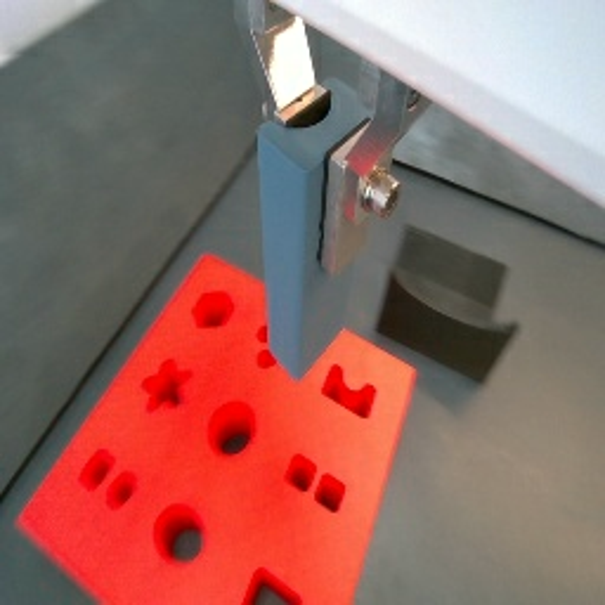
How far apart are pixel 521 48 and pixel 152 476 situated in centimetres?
29.3

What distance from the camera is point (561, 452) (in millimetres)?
346

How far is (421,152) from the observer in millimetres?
534

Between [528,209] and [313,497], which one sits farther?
[528,209]

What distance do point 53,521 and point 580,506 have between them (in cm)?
42.9

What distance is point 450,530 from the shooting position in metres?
0.312

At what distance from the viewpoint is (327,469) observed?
285 mm

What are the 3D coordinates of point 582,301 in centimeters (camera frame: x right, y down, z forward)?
(34.0, -0.3, 43.3)

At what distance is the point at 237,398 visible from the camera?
31.2 centimetres

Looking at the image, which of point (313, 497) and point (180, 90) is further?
point (180, 90)

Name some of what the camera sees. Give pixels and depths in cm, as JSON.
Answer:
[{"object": "red block", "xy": [225, 464], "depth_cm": 28.5}]

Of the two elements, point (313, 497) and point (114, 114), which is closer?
point (313, 497)

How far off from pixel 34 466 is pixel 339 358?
284mm

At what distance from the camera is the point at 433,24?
0.068m

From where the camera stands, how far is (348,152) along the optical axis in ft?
0.389

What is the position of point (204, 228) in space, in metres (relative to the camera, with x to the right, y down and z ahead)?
(-0.118, -0.075, 0.479)

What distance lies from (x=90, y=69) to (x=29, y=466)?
26.9 cm

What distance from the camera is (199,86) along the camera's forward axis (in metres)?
0.442
